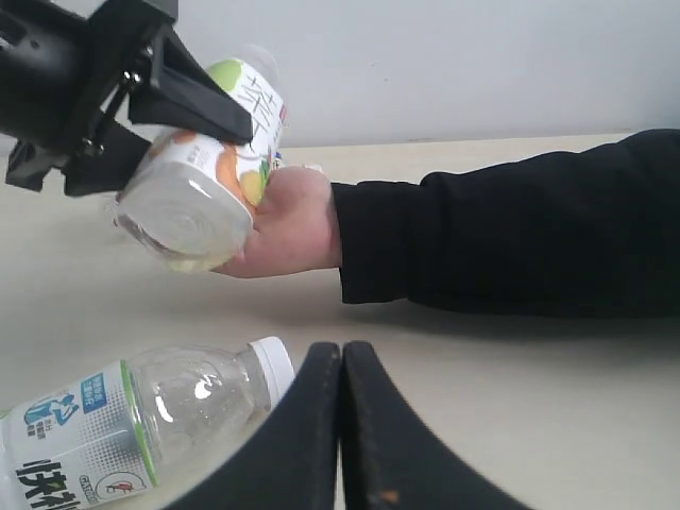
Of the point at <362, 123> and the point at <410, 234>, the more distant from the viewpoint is the point at <362, 123>.
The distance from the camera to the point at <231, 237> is 0.265 meters.
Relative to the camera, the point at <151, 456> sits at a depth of 0.262 meters.
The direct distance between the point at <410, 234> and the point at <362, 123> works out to 0.382 meters.
